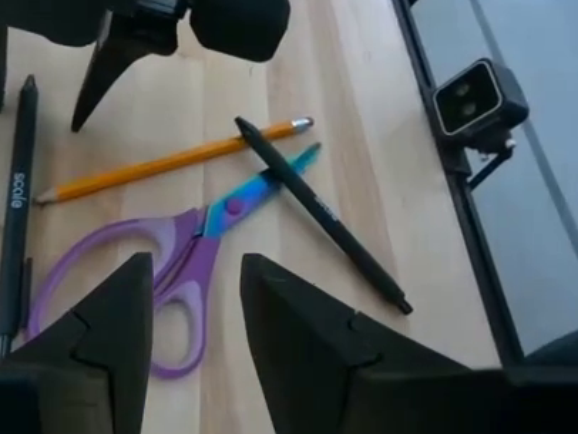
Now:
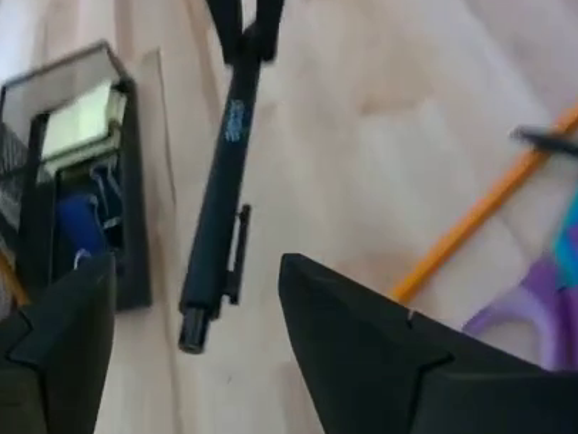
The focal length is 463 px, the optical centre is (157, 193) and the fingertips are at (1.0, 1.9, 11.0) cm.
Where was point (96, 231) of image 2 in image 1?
out of view
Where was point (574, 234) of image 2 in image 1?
[230, 205]
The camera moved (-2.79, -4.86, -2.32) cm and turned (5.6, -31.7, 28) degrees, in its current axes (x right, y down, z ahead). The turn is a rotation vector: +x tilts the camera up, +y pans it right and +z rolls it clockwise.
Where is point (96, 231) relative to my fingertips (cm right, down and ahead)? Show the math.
Same point in image 1: out of view, so can't triangulate
Estimated depth: about 29.8 cm
Right of the camera = (x - centre x) * depth / focal length = (96 - 157) * 29.8 / 463 = -3.9 cm
Down from the camera = (y - centre y) * depth / focal length = (231 - 193) * 29.8 / 463 = 2.4 cm
From the fingertips = (right, down, depth) - fingertips = (-3.9, 2.4, 29.8) - (1.0, 1.9, 11.0) = (-4.9, 0.5, 18.8) cm
Between the fingers? no
